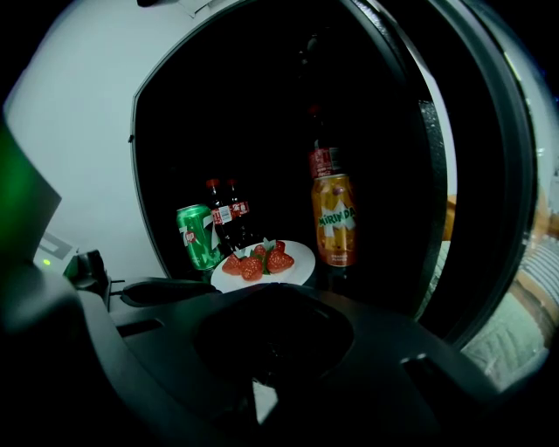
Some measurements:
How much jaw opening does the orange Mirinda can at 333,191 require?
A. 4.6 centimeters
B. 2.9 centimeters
A
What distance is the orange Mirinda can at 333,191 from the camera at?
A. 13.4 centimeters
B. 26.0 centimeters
A
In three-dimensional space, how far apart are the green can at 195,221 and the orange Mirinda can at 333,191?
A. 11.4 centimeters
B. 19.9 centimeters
B
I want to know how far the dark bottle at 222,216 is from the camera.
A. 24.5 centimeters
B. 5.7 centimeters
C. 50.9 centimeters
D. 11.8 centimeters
A
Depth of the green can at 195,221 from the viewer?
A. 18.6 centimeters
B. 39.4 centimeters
A
